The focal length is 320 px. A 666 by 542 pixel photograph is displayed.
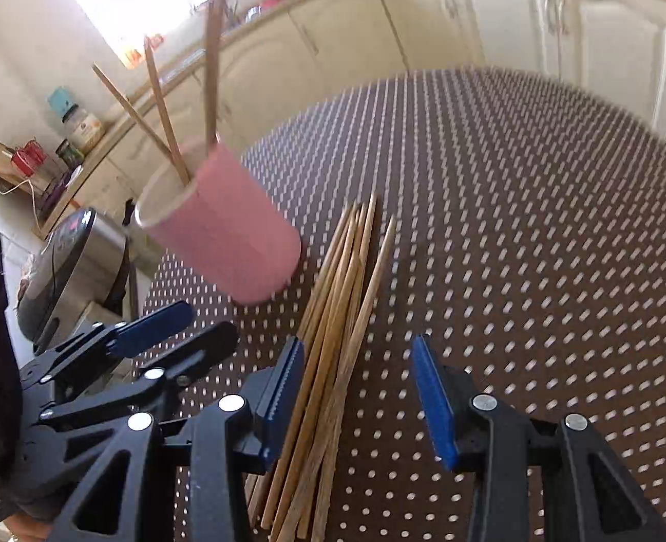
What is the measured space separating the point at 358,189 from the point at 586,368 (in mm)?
218

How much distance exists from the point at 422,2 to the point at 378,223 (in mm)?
1221

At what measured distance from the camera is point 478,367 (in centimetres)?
15.4

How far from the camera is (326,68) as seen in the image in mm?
1117

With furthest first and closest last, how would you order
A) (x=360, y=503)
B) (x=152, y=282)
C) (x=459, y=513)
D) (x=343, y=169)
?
(x=152, y=282) > (x=343, y=169) > (x=360, y=503) > (x=459, y=513)

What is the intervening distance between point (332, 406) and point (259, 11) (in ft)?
4.934

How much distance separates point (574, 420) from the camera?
0.063m

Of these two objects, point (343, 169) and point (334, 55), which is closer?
point (343, 169)

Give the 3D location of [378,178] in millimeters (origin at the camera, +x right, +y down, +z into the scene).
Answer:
(38, -79, 260)

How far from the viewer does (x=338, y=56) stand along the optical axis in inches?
43.52

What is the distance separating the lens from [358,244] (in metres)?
0.229

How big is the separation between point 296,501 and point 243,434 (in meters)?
0.122

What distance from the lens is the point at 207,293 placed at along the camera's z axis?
28.0cm

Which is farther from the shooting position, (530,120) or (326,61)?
(326,61)

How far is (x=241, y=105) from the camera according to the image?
105.2 cm

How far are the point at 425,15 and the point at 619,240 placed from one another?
4.162ft

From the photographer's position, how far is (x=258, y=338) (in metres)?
0.229

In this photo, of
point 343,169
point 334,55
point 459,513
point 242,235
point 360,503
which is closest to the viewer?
point 459,513

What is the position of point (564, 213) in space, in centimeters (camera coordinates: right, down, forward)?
(15.6, -3.9, 17.1)

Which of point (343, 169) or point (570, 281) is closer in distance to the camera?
point (570, 281)

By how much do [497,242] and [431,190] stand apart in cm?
6.9

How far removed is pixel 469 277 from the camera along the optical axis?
183 millimetres

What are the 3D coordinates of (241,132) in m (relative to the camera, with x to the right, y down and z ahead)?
(-0.368, -0.536, 1.121)
